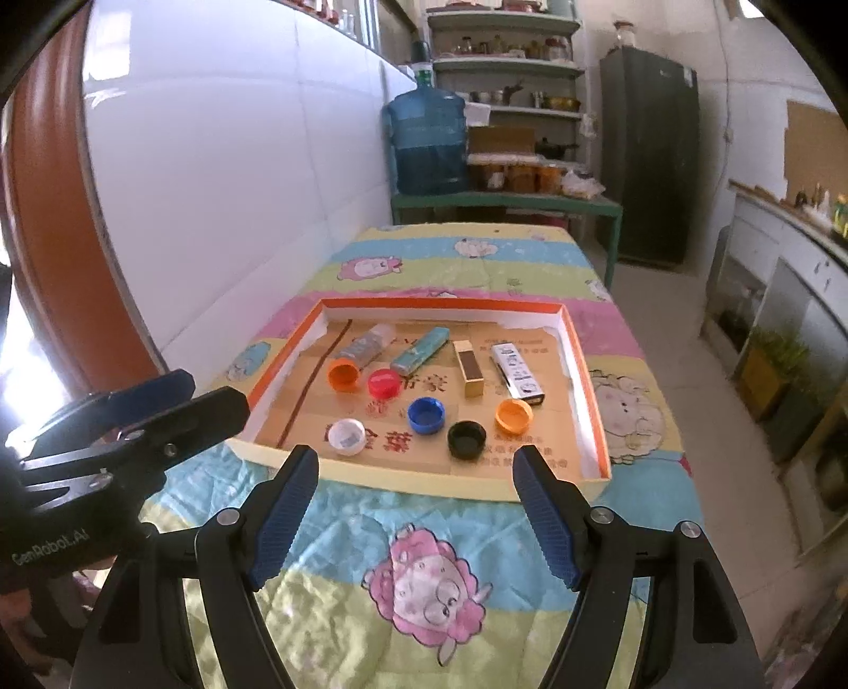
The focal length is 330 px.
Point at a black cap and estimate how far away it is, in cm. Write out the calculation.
Position in the image: (467, 439)
Endpoints: (447, 441), (485, 441)
Size in pixels = 485 - 447 = 38 px
Actual size: about 2.9 cm
Distance = focal length * actual size / size in pixels = 330 * 2.9 / 38 = 25.2 cm
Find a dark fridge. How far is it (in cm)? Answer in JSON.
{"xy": [650, 149], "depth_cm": 124.4}
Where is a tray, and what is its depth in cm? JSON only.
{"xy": [440, 303], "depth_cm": 37.7}
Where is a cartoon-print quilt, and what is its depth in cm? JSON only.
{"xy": [424, 583], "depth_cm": 17.0}
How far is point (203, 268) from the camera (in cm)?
31.8
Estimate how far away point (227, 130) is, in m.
0.294
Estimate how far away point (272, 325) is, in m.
0.432
